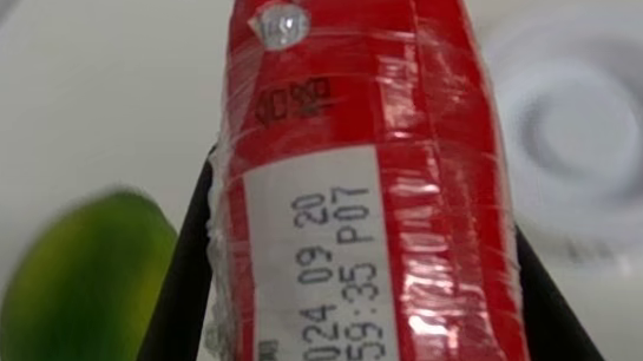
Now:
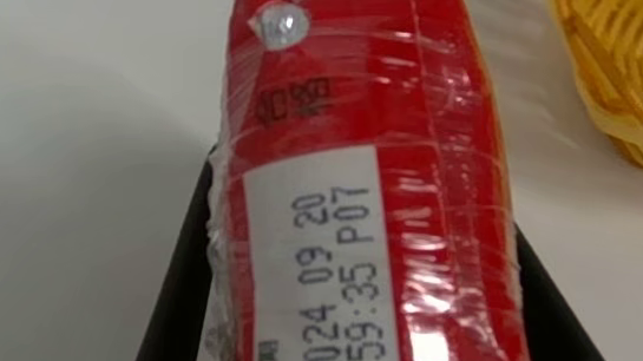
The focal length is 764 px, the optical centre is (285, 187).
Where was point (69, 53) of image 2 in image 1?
out of view
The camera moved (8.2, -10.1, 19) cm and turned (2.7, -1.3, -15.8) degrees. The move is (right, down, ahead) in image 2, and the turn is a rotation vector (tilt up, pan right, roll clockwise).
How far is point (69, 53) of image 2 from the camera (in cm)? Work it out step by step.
Same point in image 1: out of view, so can't triangulate
Estimated depth: about 23.7 cm
